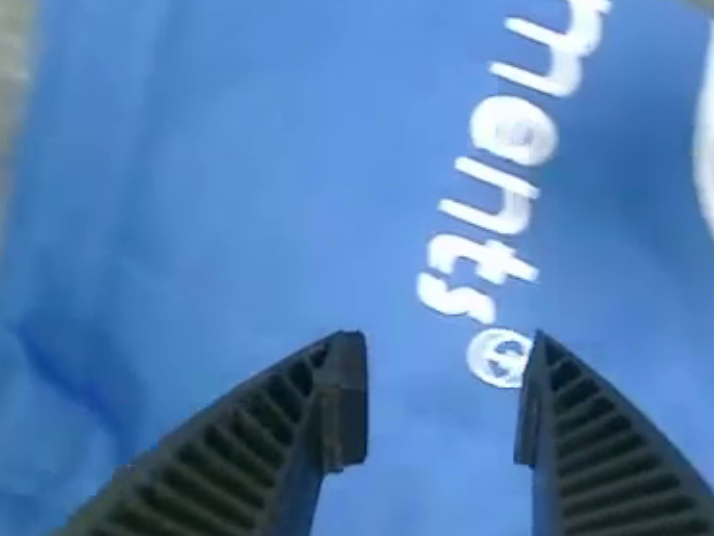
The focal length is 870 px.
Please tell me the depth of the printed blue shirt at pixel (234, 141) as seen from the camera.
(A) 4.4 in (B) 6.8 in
B
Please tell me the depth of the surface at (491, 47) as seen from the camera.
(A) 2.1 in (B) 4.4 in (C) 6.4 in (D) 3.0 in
C
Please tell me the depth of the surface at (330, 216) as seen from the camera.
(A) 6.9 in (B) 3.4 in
A
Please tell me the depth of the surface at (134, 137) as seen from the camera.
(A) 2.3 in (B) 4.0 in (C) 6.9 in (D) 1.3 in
C
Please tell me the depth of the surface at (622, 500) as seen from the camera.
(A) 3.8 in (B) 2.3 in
A
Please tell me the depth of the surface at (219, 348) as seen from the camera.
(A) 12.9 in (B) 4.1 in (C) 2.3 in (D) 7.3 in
D
